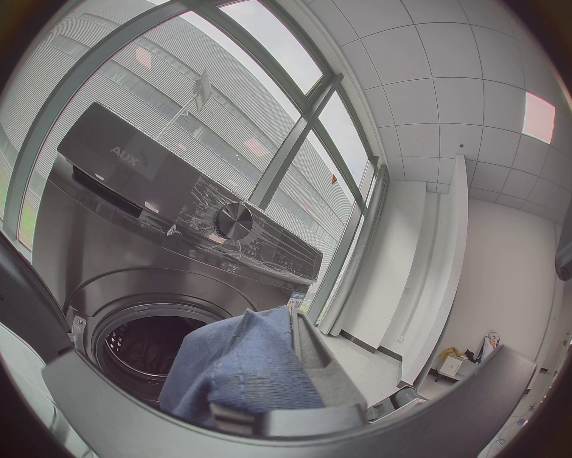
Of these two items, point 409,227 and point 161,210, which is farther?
point 409,227

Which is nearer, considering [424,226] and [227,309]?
[227,309]

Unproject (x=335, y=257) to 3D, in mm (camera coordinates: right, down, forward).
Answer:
(677, 394, 2054)

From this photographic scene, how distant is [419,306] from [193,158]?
10.422 ft

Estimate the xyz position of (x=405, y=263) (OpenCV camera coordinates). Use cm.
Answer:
(180.5, 52.2, 194.2)

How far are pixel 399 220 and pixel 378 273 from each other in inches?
37.69

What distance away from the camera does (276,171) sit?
1055 millimetres

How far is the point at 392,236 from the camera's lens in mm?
2214

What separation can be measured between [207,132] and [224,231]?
36.55 inches

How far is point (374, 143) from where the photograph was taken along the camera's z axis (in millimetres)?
2096

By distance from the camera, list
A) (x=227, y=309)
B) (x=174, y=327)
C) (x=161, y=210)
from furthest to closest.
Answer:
(x=174, y=327) > (x=227, y=309) > (x=161, y=210)

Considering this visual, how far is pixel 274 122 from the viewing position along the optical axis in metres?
1.11

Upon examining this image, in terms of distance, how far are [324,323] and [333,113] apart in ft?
8.76

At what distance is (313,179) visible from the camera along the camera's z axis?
1513 mm

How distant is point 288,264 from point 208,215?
19.7 centimetres

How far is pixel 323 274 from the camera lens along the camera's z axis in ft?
6.63

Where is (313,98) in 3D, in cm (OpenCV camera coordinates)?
(27.9, -130.2, 125.6)

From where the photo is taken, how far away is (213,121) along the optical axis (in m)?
0.81

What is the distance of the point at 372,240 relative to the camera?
2262 mm

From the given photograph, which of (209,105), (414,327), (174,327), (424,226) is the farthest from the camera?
(424,226)

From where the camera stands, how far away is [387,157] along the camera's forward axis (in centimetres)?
219.9

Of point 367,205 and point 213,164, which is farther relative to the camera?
point 367,205

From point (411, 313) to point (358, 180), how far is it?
222.4 cm
